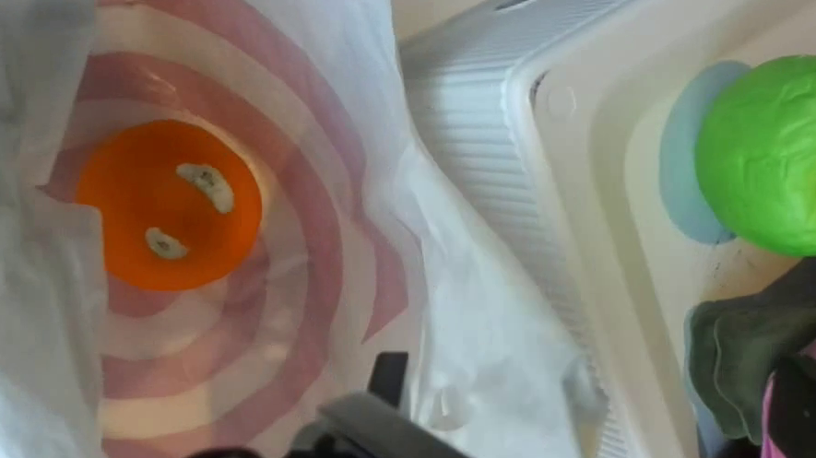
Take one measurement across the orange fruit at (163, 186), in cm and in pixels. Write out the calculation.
Real size: about 7.9 cm
Endpoints: (136, 126), (208, 282)
Size in the image = sqrt((208 - 136)^2 + (282 - 126)^2) = 172 px
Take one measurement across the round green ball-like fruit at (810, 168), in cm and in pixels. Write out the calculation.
Real size: about 7.8 cm
Endpoints: (810, 56), (810, 254)
Size in the image = 254 - 56 = 198 px
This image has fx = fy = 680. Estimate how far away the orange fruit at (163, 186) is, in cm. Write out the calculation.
Distance from the camera = focal length * real size / size in the image = 680 * 7.9 / 172 = 31.2 cm
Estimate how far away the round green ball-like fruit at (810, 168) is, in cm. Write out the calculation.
Distance from the camera = focal length * real size / size in the image = 680 * 7.8 / 198 = 26.8 cm
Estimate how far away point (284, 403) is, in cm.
37.9
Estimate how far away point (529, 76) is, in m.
0.244
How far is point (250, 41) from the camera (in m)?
0.299
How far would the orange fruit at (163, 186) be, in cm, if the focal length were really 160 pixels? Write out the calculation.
Distance from the camera = focal length * real size / size in the image = 160 * 7.9 / 172 = 7.3 cm
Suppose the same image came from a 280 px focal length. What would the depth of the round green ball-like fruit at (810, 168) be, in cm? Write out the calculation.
Distance from the camera = focal length * real size / size in the image = 280 * 7.8 / 198 = 11.0 cm
